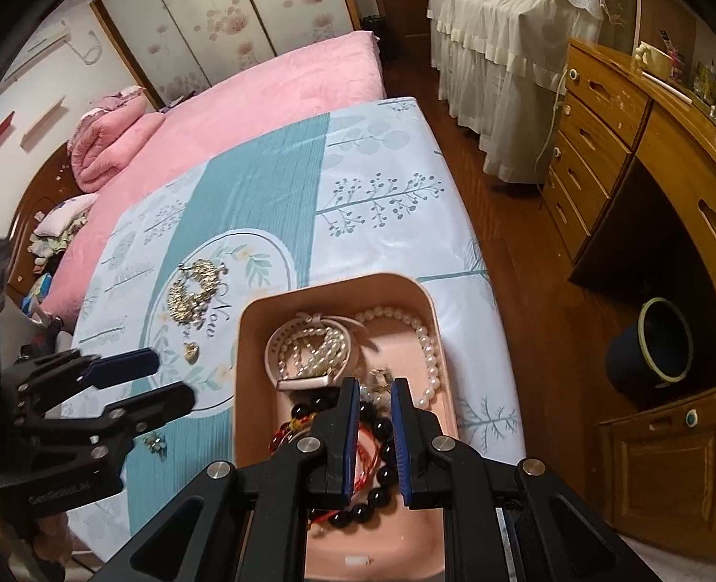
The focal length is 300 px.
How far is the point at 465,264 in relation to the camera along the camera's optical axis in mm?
226

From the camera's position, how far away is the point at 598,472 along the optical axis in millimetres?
528

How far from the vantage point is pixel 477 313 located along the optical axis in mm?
203

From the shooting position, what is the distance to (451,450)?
0.071 m

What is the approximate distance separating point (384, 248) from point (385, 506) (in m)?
0.200

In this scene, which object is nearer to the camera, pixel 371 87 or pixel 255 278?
pixel 255 278

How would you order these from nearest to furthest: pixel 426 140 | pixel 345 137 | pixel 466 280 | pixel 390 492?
1. pixel 390 492
2. pixel 466 280
3. pixel 426 140
4. pixel 345 137

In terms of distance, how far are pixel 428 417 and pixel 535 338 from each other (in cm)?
89.0

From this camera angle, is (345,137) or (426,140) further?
(345,137)

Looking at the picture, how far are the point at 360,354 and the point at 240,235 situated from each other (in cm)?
20.4

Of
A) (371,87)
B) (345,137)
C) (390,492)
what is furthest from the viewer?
(371,87)

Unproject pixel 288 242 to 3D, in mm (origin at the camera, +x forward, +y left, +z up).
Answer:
(286, 69, 49)

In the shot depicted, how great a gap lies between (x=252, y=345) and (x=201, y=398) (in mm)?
91

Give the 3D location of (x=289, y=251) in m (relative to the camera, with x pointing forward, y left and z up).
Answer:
(0.279, 0.066, 0.039)

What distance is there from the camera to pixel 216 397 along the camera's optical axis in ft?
0.730

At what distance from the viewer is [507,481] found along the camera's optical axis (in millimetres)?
60

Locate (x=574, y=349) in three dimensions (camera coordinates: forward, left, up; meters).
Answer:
(0.742, -0.692, -0.171)

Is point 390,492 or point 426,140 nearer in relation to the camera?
point 390,492

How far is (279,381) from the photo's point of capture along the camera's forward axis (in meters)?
0.189

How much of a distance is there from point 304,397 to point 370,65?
3.774 feet

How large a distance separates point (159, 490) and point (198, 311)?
19.3 cm

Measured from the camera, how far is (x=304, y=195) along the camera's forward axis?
31.7cm

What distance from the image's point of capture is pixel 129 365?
5.81 inches
